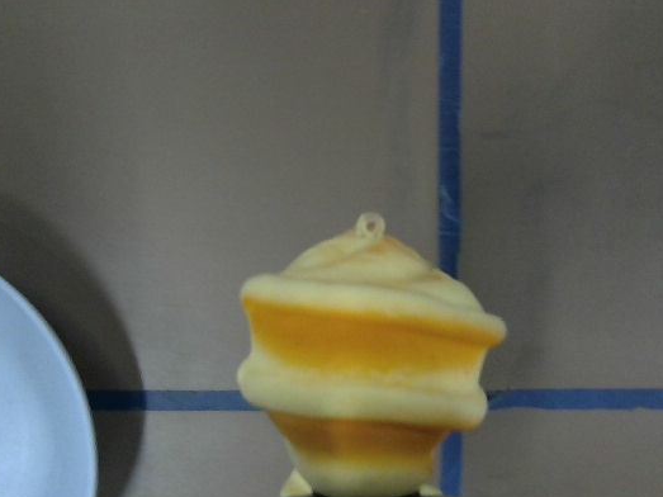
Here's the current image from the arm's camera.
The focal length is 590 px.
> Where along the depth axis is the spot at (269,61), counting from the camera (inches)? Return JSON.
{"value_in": 10}
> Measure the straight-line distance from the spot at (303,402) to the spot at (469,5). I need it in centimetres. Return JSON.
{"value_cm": 20}
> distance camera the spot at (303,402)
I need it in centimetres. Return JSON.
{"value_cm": 12}
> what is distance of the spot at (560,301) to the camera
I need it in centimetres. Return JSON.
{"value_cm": 27}
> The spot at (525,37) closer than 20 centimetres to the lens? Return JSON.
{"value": false}
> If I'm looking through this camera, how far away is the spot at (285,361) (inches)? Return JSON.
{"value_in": 5}
